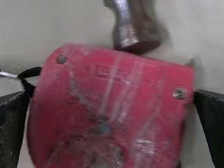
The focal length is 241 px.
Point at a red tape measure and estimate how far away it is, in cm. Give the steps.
Position in the image: (106, 140)
Endpoints: (29, 112), (181, 145)
Apparent size = √((181 − 29)² + (145 − 112)²) = 156 px
Physical size ≈ 5.7 cm
Depth = focal length × physical size / apparent size = 241 × 5.7 / 156 = 8.8 cm
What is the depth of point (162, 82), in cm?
9.1
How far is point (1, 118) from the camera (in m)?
0.073
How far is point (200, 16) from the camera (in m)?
0.114
